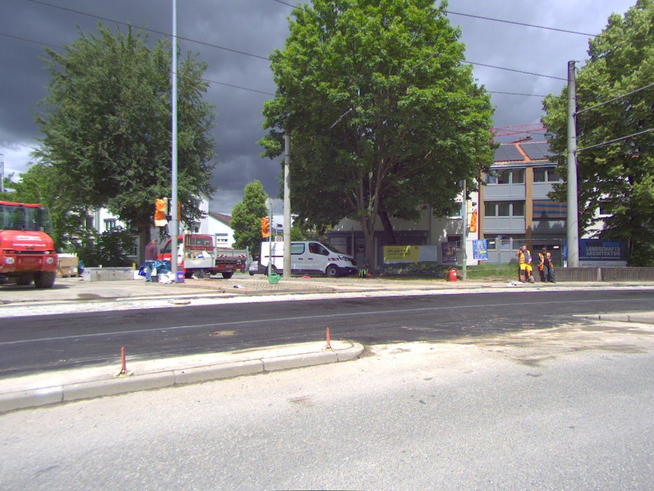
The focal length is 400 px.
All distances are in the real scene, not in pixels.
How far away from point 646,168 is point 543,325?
19.4 m

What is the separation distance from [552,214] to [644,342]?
95.3 ft

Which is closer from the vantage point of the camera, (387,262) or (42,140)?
(387,262)

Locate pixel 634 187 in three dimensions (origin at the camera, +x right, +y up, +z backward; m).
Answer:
(15.40, 2.80, -20.44)

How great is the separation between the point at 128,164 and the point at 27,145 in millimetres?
9862

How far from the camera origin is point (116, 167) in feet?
101

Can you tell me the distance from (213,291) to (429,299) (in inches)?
250

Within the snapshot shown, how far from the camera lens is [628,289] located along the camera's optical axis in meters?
13.6

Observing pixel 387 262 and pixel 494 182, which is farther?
pixel 494 182

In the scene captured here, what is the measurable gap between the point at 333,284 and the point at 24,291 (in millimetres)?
9378

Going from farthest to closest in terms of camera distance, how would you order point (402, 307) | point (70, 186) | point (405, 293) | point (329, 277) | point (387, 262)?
1. point (70, 186)
2. point (387, 262)
3. point (329, 277)
4. point (405, 293)
5. point (402, 307)

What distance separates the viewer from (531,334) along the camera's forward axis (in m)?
7.02

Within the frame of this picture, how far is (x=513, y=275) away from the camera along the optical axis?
66.6 ft

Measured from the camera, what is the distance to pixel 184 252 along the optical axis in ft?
69.0

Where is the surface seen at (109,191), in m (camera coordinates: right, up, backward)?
(-17.69, 4.19, -32.40)

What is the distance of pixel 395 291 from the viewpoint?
12843 millimetres

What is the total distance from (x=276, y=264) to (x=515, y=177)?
77.2 feet

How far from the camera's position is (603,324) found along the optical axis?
7.79 metres

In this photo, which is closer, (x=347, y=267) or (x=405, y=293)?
(x=405, y=293)

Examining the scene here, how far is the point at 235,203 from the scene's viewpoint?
2001 inches

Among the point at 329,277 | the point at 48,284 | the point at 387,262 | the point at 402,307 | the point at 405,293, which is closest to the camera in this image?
the point at 402,307

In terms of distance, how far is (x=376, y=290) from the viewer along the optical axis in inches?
514

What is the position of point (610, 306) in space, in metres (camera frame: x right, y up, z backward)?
(6.87, -1.42, -9.85)
